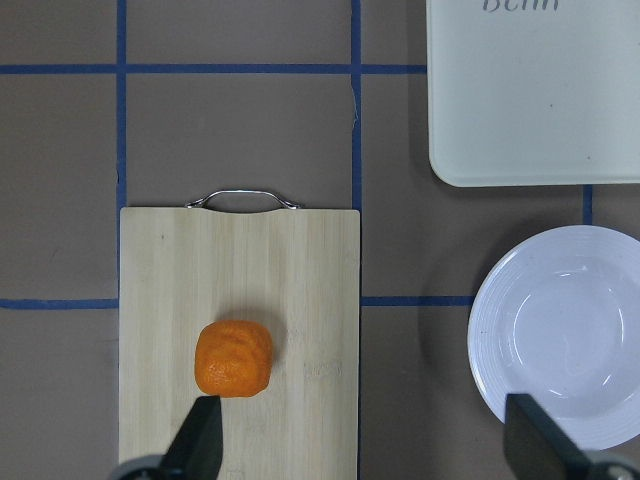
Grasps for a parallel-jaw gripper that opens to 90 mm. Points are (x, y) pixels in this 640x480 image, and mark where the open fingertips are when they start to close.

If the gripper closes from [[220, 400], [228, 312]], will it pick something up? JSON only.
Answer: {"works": true}

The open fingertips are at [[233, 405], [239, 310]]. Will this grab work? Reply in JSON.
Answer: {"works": true}

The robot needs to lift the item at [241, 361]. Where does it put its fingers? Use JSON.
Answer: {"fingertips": [[186, 357], [282, 356]]}

